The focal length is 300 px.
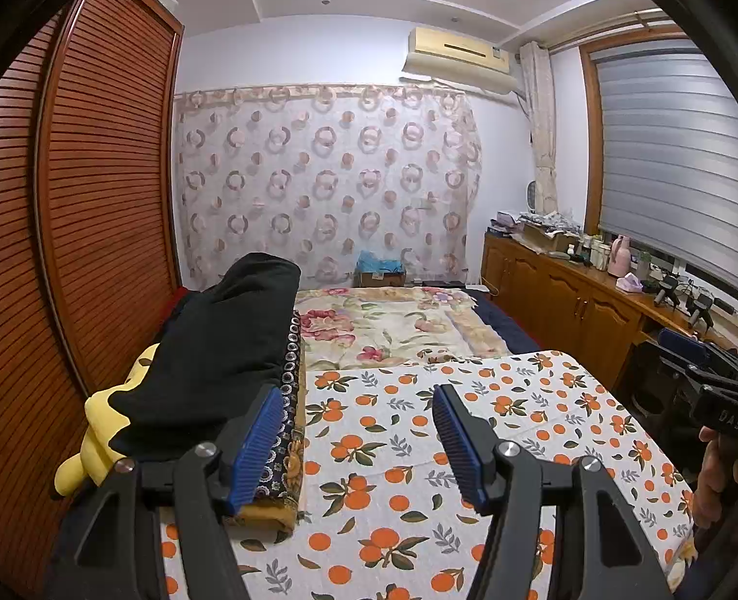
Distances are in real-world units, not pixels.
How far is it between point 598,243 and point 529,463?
1.969 meters

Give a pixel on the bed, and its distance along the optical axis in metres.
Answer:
[386,475], 0.287 metres

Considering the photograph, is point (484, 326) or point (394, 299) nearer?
point (484, 326)

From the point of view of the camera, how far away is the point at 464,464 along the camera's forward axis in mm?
76

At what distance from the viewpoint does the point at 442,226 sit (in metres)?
2.165

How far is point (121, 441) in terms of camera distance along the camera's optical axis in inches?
7.90

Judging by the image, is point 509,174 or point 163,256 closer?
point 163,256

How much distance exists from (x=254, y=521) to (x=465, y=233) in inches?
90.21

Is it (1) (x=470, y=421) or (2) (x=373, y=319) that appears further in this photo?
(2) (x=373, y=319)

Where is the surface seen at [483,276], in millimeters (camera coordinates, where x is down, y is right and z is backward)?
(-202, 963, -2388)

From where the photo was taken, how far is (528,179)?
213.9 cm

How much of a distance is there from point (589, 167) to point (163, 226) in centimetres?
245.7

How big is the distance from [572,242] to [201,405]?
204.8cm

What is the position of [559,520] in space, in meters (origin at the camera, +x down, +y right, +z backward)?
(0.062, 0.056, -0.054)

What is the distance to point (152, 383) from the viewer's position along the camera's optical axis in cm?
24.8

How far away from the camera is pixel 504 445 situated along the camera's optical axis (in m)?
0.073

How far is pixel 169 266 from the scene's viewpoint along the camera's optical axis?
1.057m

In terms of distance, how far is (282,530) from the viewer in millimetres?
211
